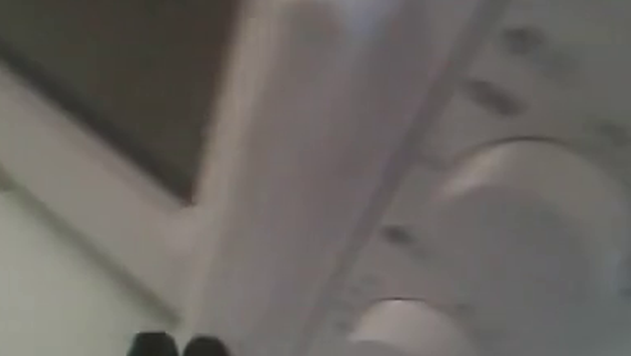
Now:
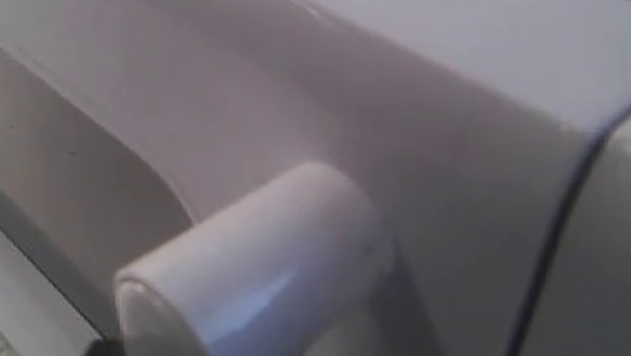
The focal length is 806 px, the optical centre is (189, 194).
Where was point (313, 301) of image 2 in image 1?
[377, 5]
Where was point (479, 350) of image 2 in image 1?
[455, 34]
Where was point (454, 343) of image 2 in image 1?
[440, 34]
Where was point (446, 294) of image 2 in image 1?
[441, 3]
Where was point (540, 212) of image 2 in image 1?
out of view
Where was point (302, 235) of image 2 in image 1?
out of view
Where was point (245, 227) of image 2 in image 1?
out of view
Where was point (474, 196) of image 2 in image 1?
out of view
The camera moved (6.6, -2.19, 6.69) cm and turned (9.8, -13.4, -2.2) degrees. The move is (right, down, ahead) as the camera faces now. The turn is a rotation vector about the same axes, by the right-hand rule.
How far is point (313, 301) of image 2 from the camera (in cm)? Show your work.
In image 1: (377, 5)
Lens distortion: small
Without the rotation = (377, 5) rotated by (-9.8, 13.4, 2.2) degrees = (589, 148)
Shift in x = 589 - 313 = 276 px
Pixels from centre = 589 - 189 = 400 px
Depth = (focal length * move right - pixels from centre * move ahead) / shift = (806 * 6.6 - 400 * 6.69) / 276 = (5319.6 - 2676) / 276 = 2643.6 / 276 = 9.6 cm
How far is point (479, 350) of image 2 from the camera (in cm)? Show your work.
In image 1: (455, 34)
Lens distortion: small
Without the rotation = (455, 34) rotated by (-9.8, 13.4, 2.2) degrees = (683, 179)
Shift in x = 683 - 479 = 204 px
Pixels from centre = 683 - 189 = 494 px
Depth = (focal length * move right - pixels from centre * move ahead) / shift = (806 * 6.6 - 494 * 6.69) / 204 = (5319.6 - 3304.86) / 204 = 2014.74 / 204 = 9.9 cm
